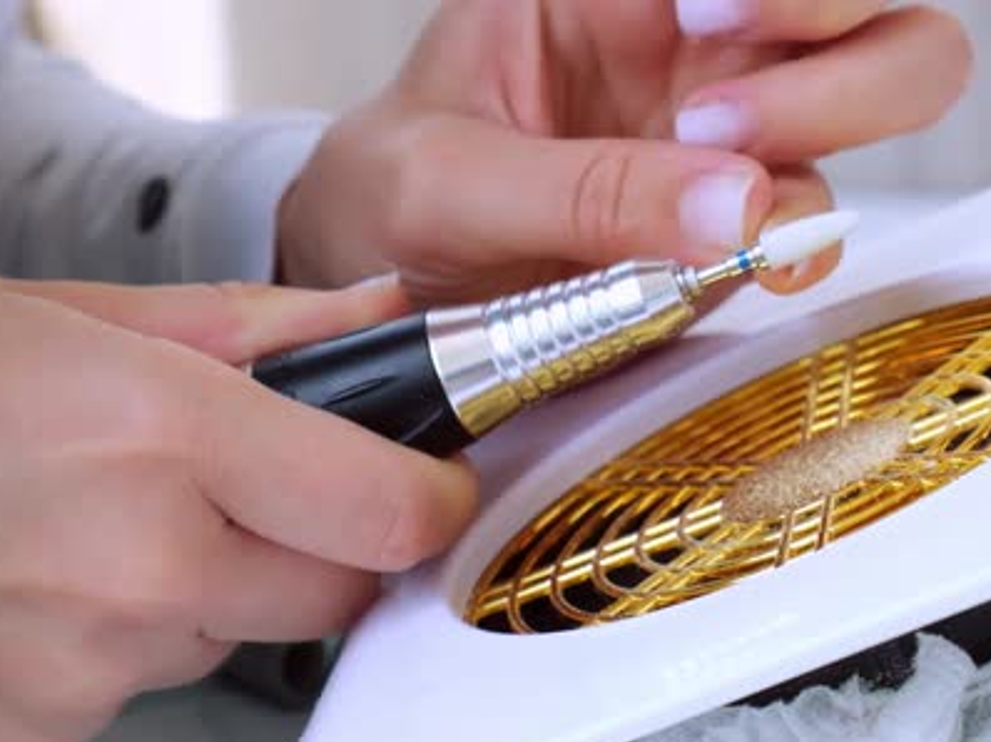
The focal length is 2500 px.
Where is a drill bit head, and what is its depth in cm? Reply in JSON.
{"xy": [785, 245], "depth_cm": 41.2}
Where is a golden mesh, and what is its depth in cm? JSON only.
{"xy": [770, 414], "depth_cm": 43.4}
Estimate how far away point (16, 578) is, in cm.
41.0
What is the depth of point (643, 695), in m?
0.34
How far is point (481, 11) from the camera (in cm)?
54.5
